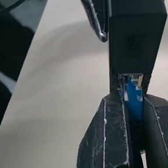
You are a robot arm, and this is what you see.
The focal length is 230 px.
Which is the more distant of the point at column 95, row 18 and the point at column 23, row 120? The point at column 23, row 120.
Which is the more distant of the point at column 145, row 70 and the point at column 123, row 138? The point at column 145, row 70.
Which is the more distant of the point at column 145, row 0 and the point at column 59, row 53? The point at column 59, row 53.
